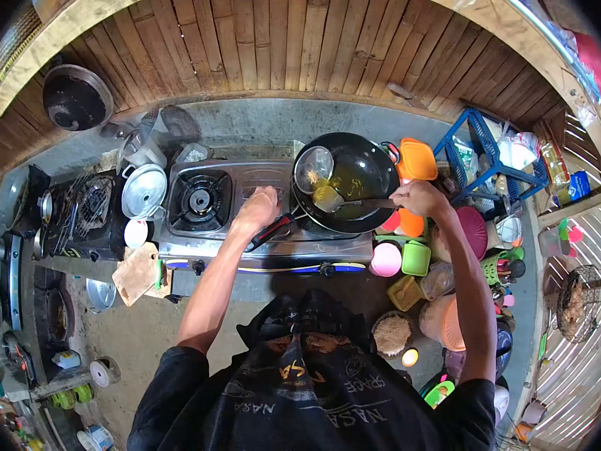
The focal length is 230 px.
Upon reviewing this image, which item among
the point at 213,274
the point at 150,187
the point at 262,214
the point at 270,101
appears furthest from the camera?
the point at 150,187

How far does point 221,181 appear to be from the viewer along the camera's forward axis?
0.714 m

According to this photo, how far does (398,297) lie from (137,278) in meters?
0.963

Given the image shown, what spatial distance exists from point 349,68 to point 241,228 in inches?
20.41

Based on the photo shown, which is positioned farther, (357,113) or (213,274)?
(357,113)

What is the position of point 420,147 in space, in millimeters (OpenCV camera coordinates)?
(443, -294, 738)

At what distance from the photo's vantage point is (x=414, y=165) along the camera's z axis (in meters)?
0.719

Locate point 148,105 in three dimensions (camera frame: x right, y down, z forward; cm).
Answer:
(-51.3, -41.5, 57.9)

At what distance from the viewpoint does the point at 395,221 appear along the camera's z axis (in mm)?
775

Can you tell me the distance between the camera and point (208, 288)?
14.22 inches

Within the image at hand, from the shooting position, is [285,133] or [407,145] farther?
[285,133]

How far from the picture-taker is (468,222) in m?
0.678

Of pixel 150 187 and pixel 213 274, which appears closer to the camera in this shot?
pixel 213 274

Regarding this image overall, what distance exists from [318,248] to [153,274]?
1.970 feet

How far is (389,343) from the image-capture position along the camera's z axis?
70.6cm

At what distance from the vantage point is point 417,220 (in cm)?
75.5

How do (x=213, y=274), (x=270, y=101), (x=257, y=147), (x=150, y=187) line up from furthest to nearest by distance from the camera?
1. (x=257, y=147)
2. (x=150, y=187)
3. (x=270, y=101)
4. (x=213, y=274)

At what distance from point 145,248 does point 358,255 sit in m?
0.767

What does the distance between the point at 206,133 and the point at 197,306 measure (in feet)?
2.240

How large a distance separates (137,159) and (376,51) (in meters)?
0.840

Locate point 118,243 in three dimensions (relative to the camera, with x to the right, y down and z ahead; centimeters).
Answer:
(-69.5, 6.1, 67.4)

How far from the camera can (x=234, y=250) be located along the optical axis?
38.4cm

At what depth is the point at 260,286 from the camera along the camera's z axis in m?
0.761
